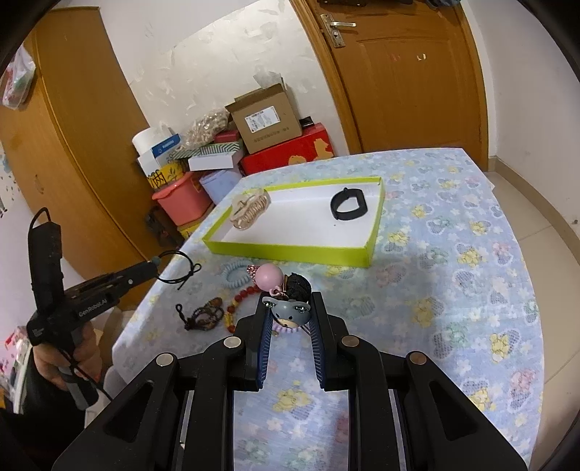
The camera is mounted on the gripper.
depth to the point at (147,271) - 0.218 meters.
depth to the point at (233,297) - 0.286 meters.
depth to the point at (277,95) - 0.744 meters.
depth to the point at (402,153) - 0.407 meters.
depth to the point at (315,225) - 0.332 meters.
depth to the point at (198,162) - 0.839 meters.
